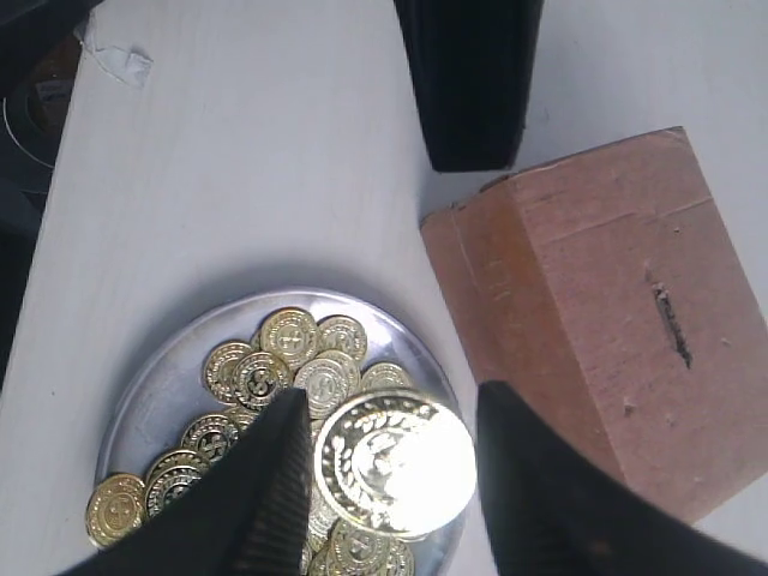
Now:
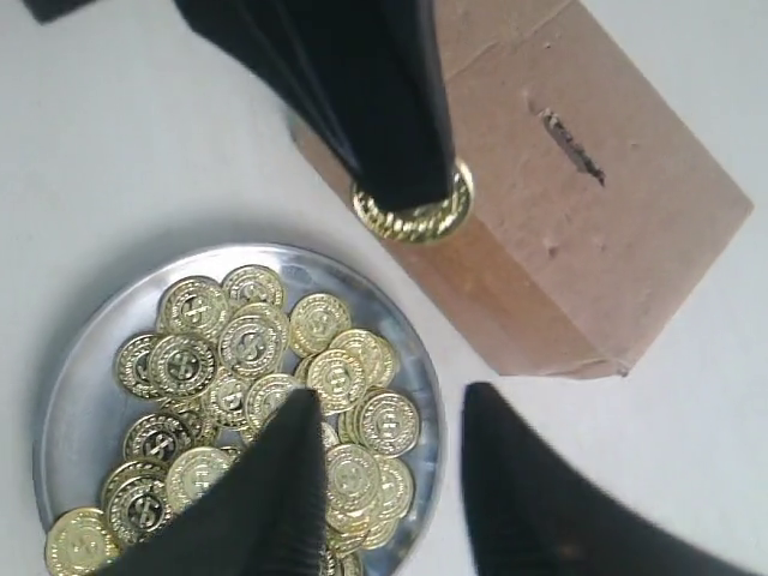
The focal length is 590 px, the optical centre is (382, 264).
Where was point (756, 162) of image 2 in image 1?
out of view
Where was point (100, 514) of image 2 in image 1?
[142, 486]
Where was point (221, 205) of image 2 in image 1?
[340, 255]
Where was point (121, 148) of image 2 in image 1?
[280, 178]
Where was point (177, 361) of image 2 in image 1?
[257, 376]
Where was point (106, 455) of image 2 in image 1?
[167, 435]
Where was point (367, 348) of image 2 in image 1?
hidden
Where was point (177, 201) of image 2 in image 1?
[307, 238]
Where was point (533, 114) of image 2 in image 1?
[647, 284]
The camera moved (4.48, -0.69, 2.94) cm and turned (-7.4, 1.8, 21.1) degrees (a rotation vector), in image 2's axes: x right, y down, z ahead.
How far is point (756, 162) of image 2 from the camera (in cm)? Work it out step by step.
In image 1: out of view, so can't triangulate
Depth ≈ 48.0 cm
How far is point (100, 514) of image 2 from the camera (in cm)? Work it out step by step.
In image 1: (142, 486)
Lens distortion: small
Corrected for the turn = (142, 486) rotated by (7.4, -1.8, -21.1) degrees = (212, 477)
Shift in x = 212 - 100 = 112 px
Pixels from centre = 212 - 382 = -170 px
Depth = (focal length * move right - pixels from centre * move ahead) / shift = (590 * 4.48 - (-170) * 2.94) / 112 = (2643.2 - (-499.8)) / 112 = 3143 / 112 = 28.1 cm
